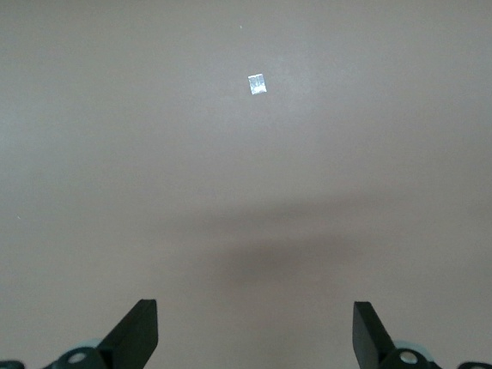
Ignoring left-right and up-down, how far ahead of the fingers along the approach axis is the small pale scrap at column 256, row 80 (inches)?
15.8 inches
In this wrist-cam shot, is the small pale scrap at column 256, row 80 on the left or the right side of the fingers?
left
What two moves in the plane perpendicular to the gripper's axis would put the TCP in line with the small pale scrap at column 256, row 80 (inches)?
left 1.0 inches, then up 7.7 inches
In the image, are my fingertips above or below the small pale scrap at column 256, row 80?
below
